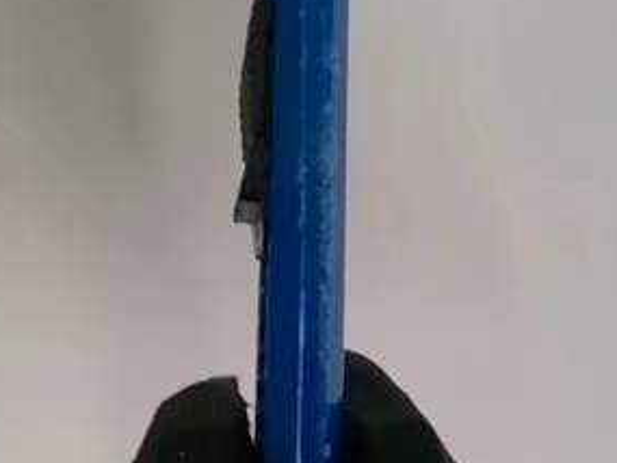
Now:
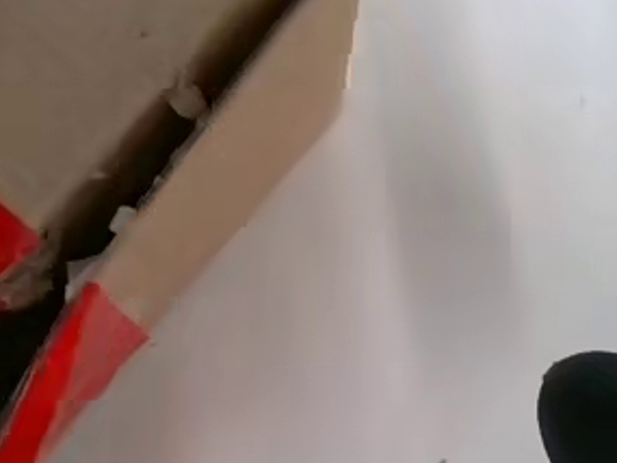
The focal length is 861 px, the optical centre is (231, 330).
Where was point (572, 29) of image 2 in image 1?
out of view
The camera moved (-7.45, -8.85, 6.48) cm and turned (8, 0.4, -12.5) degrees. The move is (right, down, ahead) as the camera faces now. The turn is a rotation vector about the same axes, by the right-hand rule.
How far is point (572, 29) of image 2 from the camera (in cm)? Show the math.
Match in image 1: out of view, so can't triangulate
Depth by eye: about 16.2 cm
